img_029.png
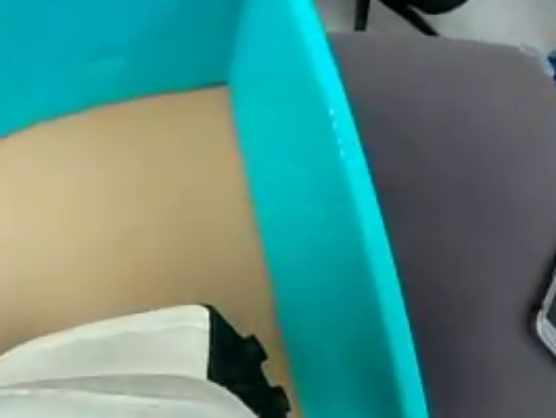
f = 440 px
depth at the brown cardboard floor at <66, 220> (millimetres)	240
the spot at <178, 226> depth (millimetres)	253
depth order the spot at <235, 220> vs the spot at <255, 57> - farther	spot at <235, 220>
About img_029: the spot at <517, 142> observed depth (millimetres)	336
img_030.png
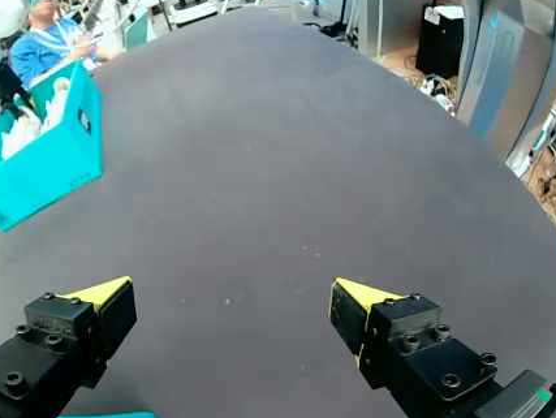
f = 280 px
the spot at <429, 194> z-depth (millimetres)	359
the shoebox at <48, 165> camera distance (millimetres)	352
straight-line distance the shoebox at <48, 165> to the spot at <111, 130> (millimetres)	190
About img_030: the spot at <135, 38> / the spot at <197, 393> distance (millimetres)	1291
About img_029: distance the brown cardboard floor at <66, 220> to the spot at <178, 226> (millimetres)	69
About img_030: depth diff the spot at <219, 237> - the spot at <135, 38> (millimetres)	-572
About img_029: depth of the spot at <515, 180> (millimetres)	324
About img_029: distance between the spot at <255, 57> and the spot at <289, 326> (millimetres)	143
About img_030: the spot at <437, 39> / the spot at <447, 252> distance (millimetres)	1971
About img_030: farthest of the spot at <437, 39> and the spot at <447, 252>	spot at <437, 39>
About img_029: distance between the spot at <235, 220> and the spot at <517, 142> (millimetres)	248
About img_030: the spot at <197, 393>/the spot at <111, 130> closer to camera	spot at <197, 393>
